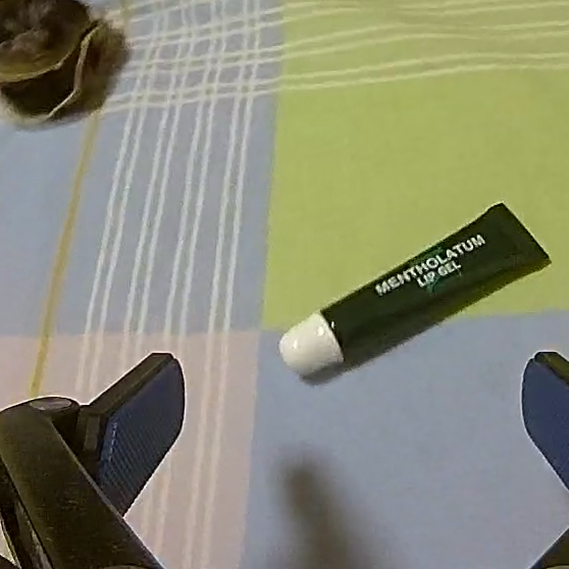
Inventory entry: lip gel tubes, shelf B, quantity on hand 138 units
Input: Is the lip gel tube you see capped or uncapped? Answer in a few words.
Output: It's capped.
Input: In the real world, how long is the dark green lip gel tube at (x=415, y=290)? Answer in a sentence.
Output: The physical length of the dark green lip gel tube at (x=415, y=290) comes to roughly 8.2 cm.
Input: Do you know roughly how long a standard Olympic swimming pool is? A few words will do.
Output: About 50 metres
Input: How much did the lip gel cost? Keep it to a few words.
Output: Can't tell from the photo.
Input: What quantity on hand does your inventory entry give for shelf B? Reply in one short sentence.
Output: The entry lists 138 units on hand.
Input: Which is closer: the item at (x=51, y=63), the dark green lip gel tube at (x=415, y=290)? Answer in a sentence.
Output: For the item at (x=51, y=63) versus the dark green lip gel tube at (x=415, y=290), closer to the camera is the dark green lip gel tube.
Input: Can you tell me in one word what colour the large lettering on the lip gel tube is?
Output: White
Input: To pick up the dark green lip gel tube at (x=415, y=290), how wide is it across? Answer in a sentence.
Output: The dark green lip gel tube at (x=415, y=290) has a width of 2.1 cm.
